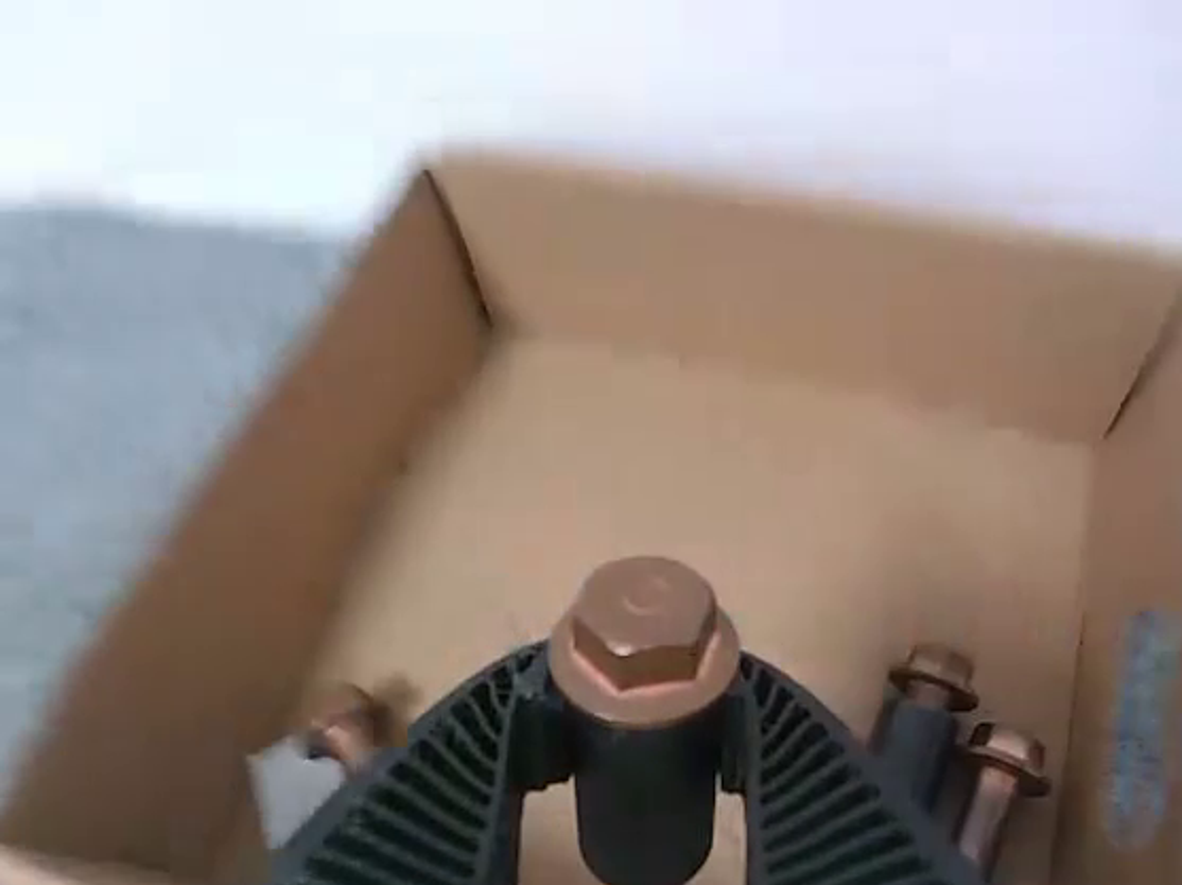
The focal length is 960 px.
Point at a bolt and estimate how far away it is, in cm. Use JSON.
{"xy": [1006, 758], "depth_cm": 21.5}
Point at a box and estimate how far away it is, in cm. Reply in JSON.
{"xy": [907, 425], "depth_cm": 28.0}
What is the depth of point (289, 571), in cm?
24.1
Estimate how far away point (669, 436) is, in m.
0.283
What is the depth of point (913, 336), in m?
0.262
